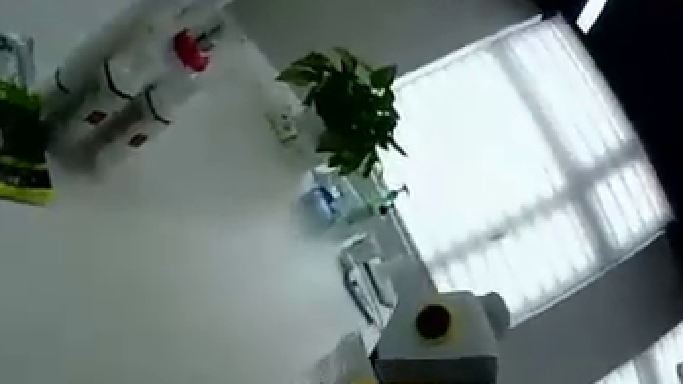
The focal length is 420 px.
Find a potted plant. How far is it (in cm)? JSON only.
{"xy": [348, 93], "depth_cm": 110.3}
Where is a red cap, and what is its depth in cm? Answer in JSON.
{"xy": [187, 51], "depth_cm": 29.8}
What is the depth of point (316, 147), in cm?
110.7
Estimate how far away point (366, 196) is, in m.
1.405
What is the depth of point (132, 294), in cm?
29.5
